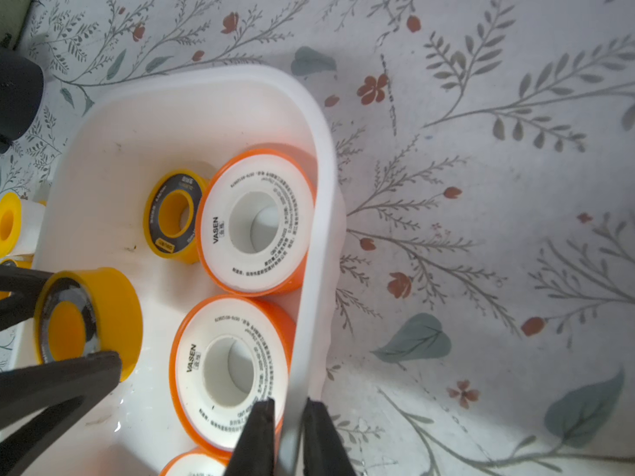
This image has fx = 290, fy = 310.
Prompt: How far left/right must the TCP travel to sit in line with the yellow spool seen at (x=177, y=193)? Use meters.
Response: From here, 0.071m left.

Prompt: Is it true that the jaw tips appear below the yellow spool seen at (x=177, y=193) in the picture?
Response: Yes.

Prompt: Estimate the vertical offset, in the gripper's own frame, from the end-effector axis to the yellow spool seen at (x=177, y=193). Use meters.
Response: 0.038m up in the wrist view.

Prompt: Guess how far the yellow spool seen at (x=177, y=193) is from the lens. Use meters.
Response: It's 0.183m away.

